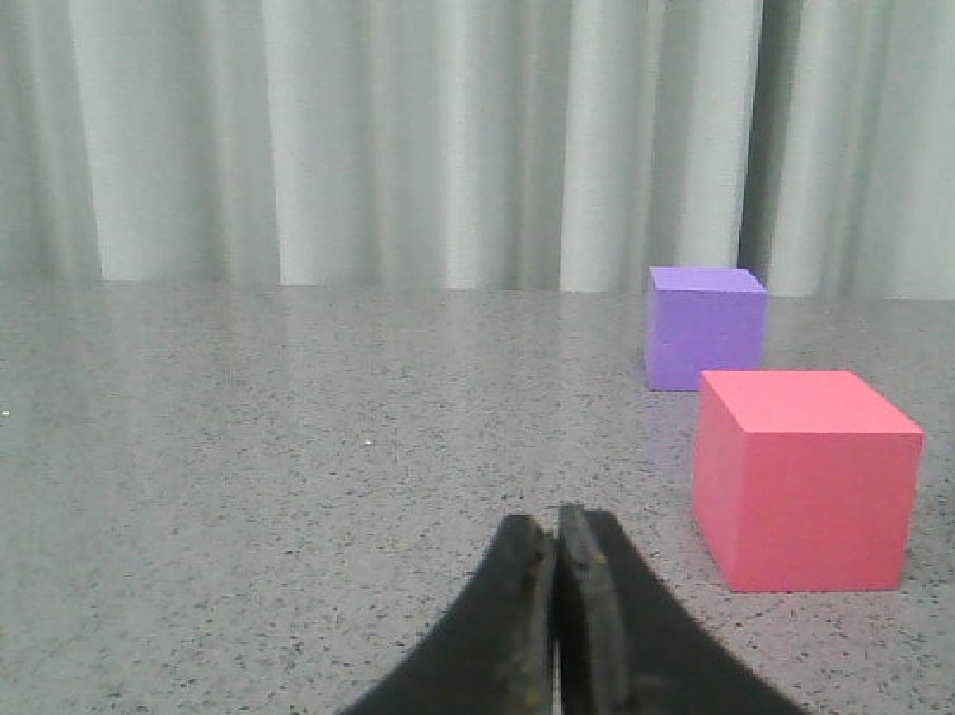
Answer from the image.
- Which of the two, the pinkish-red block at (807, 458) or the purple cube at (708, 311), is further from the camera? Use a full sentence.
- Of the pinkish-red block at (807, 458) and the purple cube at (708, 311), the more remote from the camera is the purple cube.
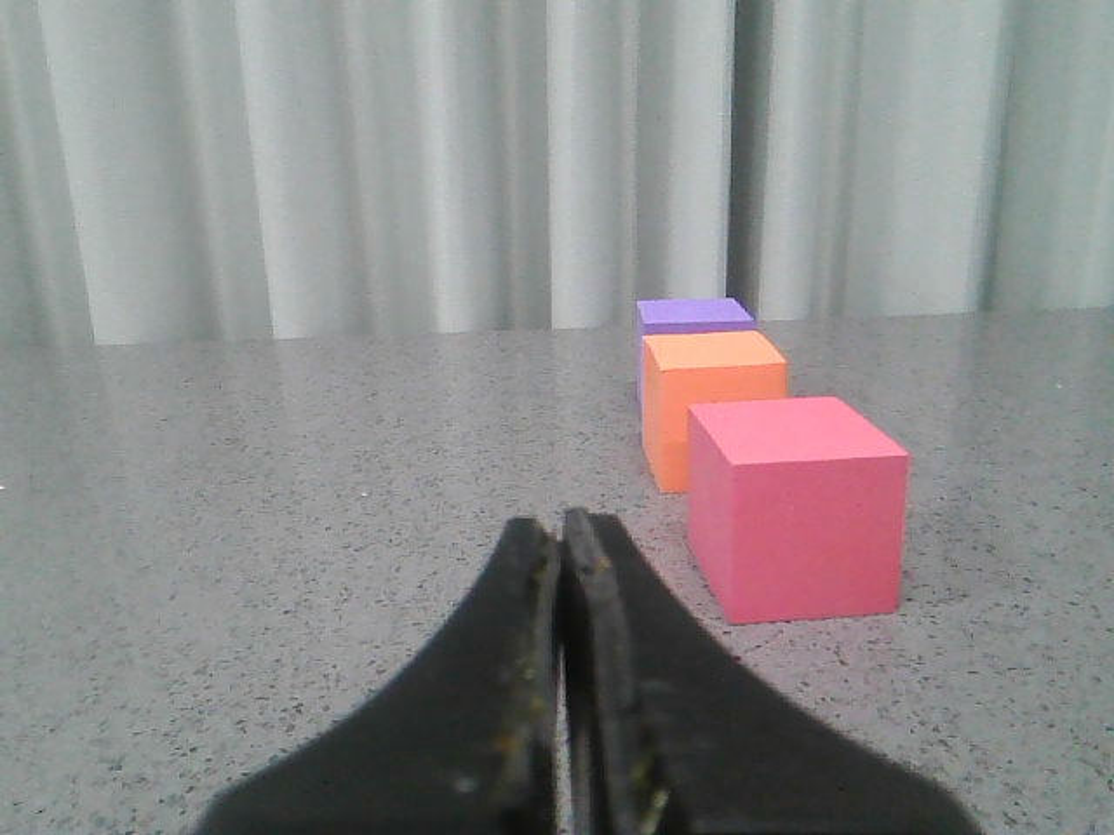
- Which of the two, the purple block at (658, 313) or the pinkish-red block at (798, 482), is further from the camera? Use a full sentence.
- Of the purple block at (658, 313) and the pinkish-red block at (798, 482), the more remote from the camera is the purple block.
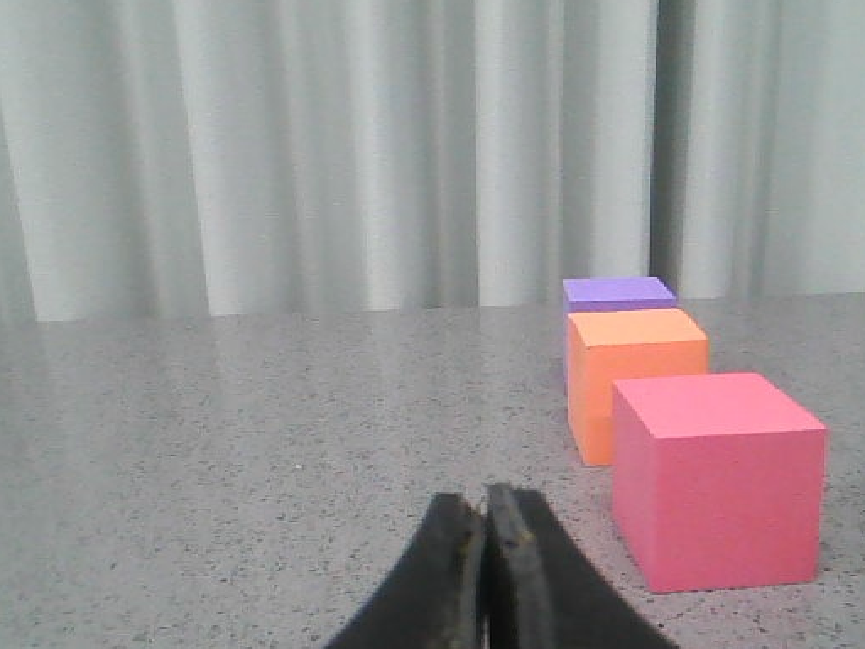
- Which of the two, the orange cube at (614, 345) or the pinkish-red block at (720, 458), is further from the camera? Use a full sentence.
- Of the orange cube at (614, 345) and the pinkish-red block at (720, 458), the more remote from the camera is the orange cube.
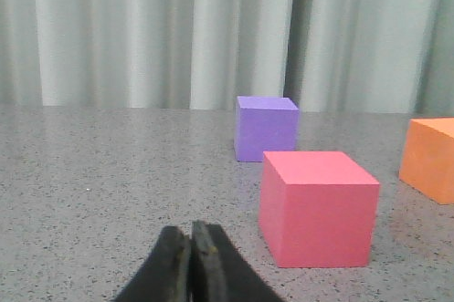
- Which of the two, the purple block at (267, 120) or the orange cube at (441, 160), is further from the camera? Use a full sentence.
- Of the purple block at (267, 120) and the orange cube at (441, 160), the more remote from the camera is the purple block.
